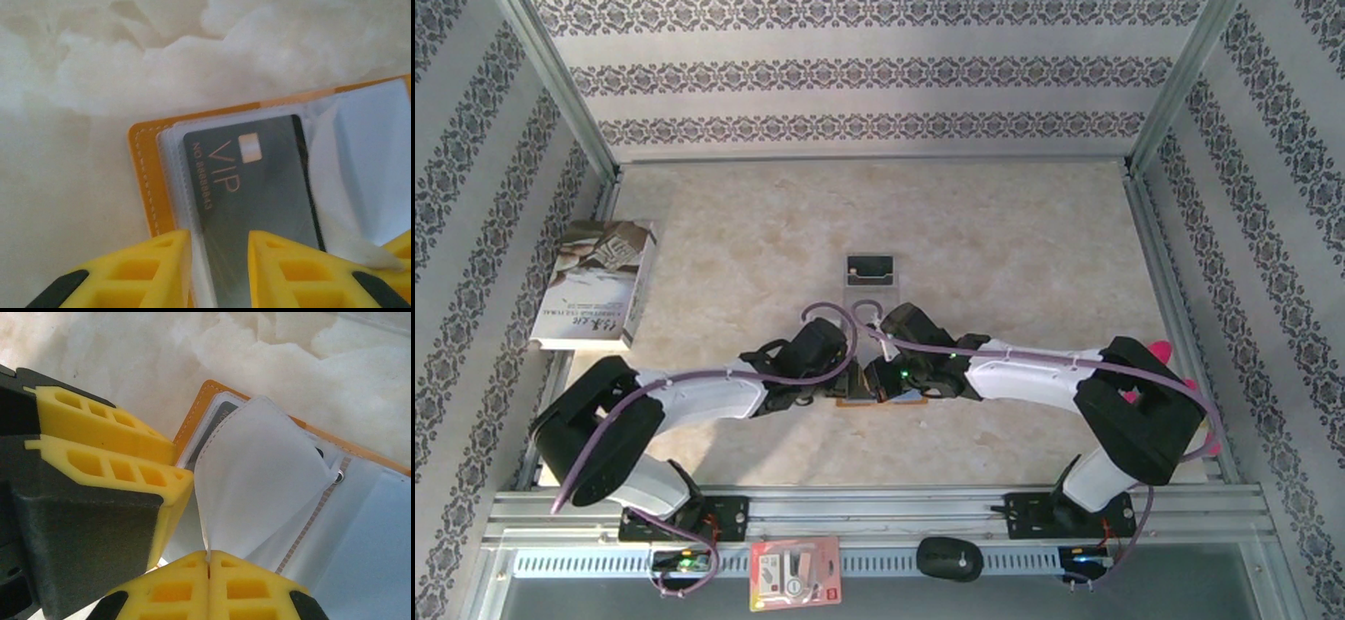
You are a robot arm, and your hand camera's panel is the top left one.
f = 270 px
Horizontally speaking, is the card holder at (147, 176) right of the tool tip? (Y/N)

N

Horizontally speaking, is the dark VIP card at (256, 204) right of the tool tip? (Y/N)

Y

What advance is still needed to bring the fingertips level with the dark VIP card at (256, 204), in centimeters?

Approx. 1.7 centimeters.

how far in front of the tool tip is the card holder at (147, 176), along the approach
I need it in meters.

About 0.019 meters along the axis.

